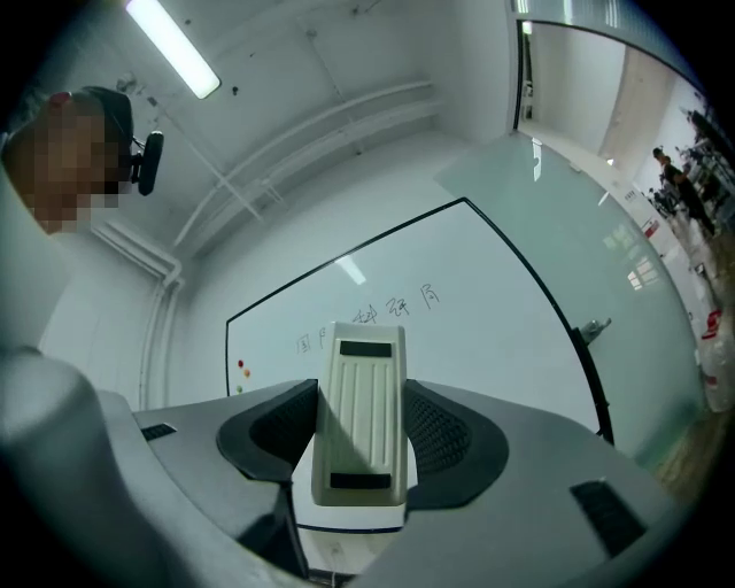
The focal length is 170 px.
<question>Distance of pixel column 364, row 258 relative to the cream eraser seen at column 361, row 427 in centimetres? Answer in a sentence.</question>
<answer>The cream eraser seen at column 361, row 427 and pixel column 364, row 258 are 54.5 centimetres apart.</answer>
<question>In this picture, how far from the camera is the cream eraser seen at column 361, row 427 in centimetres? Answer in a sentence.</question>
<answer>The cream eraser seen at column 361, row 427 is at a depth of 9.2 centimetres.</answer>
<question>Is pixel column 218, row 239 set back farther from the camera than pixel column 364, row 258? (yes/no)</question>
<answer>yes</answer>
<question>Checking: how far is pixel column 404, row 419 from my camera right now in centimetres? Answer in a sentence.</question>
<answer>Pixel column 404, row 419 lies at roughly 9.5 centimetres from the camera.</answer>
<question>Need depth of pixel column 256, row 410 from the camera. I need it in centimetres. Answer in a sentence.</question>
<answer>Pixel column 256, row 410 lies at roughly 6.0 centimetres from the camera.</answer>
